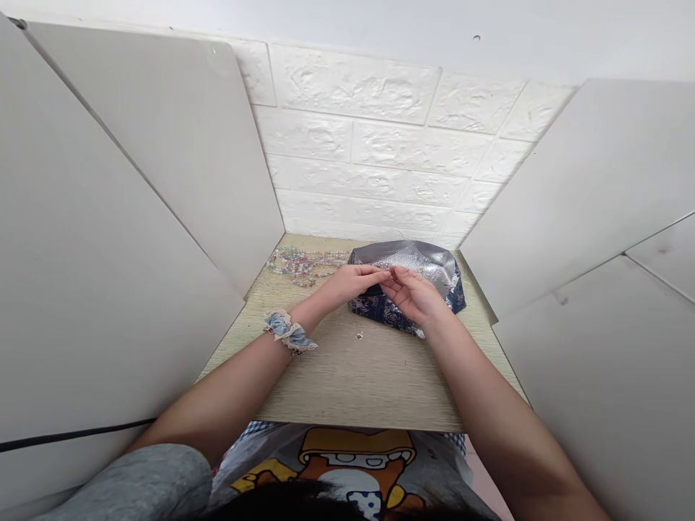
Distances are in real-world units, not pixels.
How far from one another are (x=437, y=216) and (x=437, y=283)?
0.171 m

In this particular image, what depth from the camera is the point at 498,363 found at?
1.024ft

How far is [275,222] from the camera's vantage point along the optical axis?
45.4cm

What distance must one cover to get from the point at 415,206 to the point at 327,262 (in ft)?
0.711

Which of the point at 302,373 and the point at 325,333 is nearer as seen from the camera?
the point at 302,373

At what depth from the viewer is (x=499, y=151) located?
319mm

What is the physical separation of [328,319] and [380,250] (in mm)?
190

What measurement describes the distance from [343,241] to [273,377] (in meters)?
0.348

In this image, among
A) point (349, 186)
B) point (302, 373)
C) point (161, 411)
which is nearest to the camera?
point (161, 411)

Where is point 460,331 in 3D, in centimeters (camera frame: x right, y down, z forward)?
(14.0, 11.7, 27.6)

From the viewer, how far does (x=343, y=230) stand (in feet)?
1.648

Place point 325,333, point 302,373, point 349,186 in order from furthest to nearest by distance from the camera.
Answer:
1. point 349,186
2. point 325,333
3. point 302,373

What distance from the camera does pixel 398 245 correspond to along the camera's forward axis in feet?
1.436

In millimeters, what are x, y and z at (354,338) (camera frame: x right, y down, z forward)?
(10, 149, 333)

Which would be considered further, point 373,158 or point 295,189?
point 295,189

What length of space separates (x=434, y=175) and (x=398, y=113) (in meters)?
0.123

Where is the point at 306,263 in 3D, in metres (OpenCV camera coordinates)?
(-0.075, 0.008, 0.438)

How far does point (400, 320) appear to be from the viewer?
13.00 inches

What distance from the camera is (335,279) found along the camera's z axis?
0.298m

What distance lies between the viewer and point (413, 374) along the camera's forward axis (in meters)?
0.296

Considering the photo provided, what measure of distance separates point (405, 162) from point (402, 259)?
220mm

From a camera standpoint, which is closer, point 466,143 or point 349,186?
point 466,143

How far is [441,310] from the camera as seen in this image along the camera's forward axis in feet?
0.941
